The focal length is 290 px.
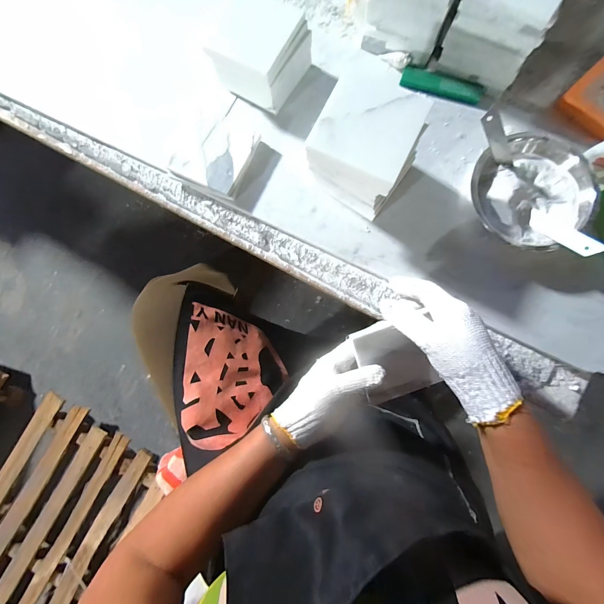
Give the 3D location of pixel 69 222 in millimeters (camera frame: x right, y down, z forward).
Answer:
(-988, -338, 1224)

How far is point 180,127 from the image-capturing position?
57.4 cm

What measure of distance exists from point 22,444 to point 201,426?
1.15 meters

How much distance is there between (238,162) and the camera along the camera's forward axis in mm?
398

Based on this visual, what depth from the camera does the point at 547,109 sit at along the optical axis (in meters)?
0.42

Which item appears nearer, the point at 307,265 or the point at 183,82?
the point at 307,265

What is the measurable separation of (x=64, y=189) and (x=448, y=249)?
1.50 meters

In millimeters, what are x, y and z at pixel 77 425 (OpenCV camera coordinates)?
(-834, 458, 1068)

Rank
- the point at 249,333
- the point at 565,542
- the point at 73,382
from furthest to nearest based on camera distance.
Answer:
the point at 73,382 → the point at 249,333 → the point at 565,542

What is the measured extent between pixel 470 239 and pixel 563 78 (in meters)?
0.28

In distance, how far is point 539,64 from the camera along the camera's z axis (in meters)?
0.42

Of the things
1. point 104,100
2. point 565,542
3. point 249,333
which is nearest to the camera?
point 565,542

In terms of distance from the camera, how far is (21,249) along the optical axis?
1229 millimetres

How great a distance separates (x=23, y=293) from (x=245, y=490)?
4.844 ft

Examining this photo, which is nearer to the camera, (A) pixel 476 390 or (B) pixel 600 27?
(A) pixel 476 390

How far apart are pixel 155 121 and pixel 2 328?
1.24m

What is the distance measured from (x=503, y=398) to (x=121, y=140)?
2.289 feet

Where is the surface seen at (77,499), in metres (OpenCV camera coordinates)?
(-0.807, 0.711, 1.035)

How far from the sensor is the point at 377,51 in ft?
1.39

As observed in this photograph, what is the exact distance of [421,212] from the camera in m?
0.40

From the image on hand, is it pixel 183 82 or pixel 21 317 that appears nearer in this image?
pixel 183 82

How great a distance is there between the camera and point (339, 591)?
17.2cm

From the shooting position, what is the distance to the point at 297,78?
1.360 feet
